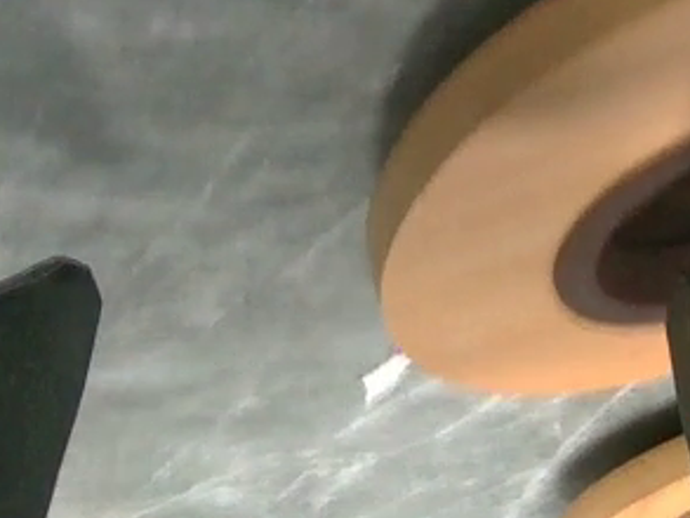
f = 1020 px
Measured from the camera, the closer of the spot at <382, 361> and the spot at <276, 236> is the spot at <276, 236>.
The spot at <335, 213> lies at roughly 189 millimetres from the camera.
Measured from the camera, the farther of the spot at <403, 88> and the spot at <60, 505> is the spot at <60, 505>.
